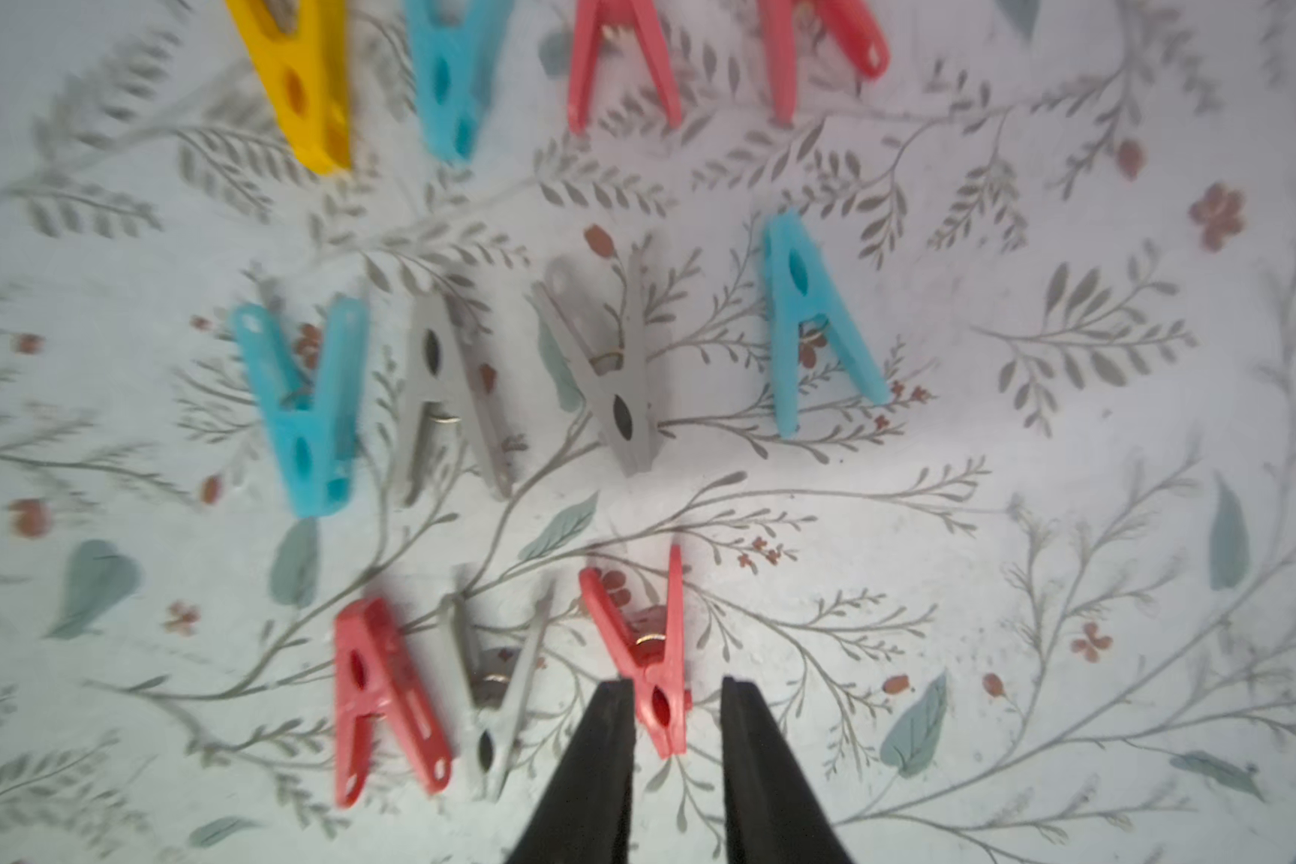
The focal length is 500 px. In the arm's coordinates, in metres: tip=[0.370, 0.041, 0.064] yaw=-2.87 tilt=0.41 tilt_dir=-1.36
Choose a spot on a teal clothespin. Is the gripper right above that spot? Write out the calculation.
Teal clothespin: at (794, 271)
Going straight down, the gripper lands at: (673, 605)
Offset right in the image ≈ 0.032 m
Offset up in the image ≈ 0.089 m
Image right, in the arm's axes = (cos(yaw), sin(yaw)) = (cos(-2.87), sin(-2.87)) = (-0.963, -0.268)
Image up, in the arm's axes = (-sin(yaw), cos(yaw)) = (0.268, -0.963)
Move = offset right · image right + offset up · image up = 0.032 · (-0.963, -0.268) + 0.089 · (0.268, -0.963) = (-0.007, -0.094) m
Goal = tip + move = (0.370, 0.041) + (-0.007, -0.094) = (0.363, -0.053) m
Distance to move = √((-0.007)² + (-0.094)²) = 0.094 m
Lined up (within 0.02 m)? 0.094 ≥ 0.02, so no
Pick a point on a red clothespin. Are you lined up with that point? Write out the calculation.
Red clothespin: at (378, 687)
Going straight down, the gripper lands at: (673, 605)
Offset right in the image ≈ -0.083 m
Offset up in the image ≈ -0.021 m
Image right, in the arm's axes = (cos(yaw), sin(yaw)) = (cos(-2.87), sin(-2.87)) = (-0.963, -0.268)
Image up, in the arm's axes = (-sin(yaw), cos(yaw)) = (0.268, -0.963)
Move = offset right · image right + offset up · image up = -0.083 · (-0.963, -0.268) + (-0.021) · (0.268, -0.963) = (0.074, 0.042) m
Goal = tip + move = (0.370, 0.041) + (0.074, 0.042) = (0.444, 0.083) m
Distance to move = √(0.074² + 0.042²) = 0.085 m
Lined up (within 0.02 m)? 0.085 ≥ 0.02, so no
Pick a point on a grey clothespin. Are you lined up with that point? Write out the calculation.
Grey clothespin: at (443, 380)
Going straight down, the gripper lands at: (673, 605)
Offset right in the image ≈ -0.062 m
Offset up in the image ≈ 0.059 m
Image right, in the arm's axes = (cos(yaw), sin(yaw)) = (cos(-2.87), sin(-2.87)) = (-0.963, -0.268)
Image up, in the arm's axes = (-sin(yaw), cos(yaw)) = (0.268, -0.963)
Move = offset right · image right + offset up · image up = -0.062 · (-0.963, -0.268) + 0.059 · (0.268, -0.963) = (0.076, -0.040) m
Goal = tip + move = (0.370, 0.041) + (0.076, -0.040) = (0.446, 0.001) m
Distance to move = √(0.076² + (-0.040)²) = 0.086 m
Lined up (within 0.02 m)? 0.086 ≥ 0.02, so no
